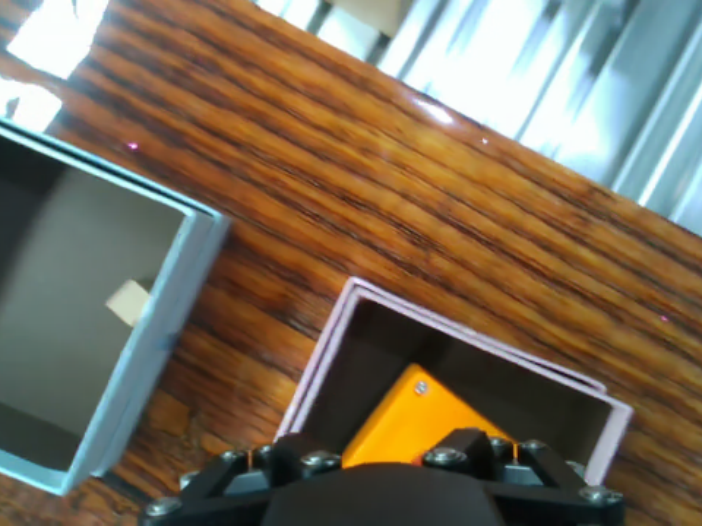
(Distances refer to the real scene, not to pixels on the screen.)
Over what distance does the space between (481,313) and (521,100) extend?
0.132 metres

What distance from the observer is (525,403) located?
382mm

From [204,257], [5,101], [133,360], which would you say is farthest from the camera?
[5,101]

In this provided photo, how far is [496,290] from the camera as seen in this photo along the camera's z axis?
390mm

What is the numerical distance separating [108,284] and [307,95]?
0.160 metres

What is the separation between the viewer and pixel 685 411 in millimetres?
384

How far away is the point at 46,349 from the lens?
1.286ft

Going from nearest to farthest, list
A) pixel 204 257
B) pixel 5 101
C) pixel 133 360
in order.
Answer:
pixel 133 360
pixel 204 257
pixel 5 101

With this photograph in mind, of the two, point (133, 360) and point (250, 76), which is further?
point (250, 76)

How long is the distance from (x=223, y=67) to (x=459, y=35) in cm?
14.3

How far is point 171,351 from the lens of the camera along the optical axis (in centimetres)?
39.6

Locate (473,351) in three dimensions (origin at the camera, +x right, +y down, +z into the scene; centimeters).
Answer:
(7.2, 5.2, 38.4)

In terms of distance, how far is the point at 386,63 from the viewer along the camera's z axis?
1.302 feet

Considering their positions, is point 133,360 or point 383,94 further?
point 383,94

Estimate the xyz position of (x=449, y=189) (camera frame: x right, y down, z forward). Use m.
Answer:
(0.059, -0.044, 0.392)

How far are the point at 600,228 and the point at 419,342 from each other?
129 millimetres

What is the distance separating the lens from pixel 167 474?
1.295ft

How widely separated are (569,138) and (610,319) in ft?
0.368

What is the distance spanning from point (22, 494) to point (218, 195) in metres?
0.206

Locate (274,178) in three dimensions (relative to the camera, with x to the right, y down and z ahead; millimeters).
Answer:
(-46, -50, 396)

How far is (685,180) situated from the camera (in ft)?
1.279

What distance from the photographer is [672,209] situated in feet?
1.278
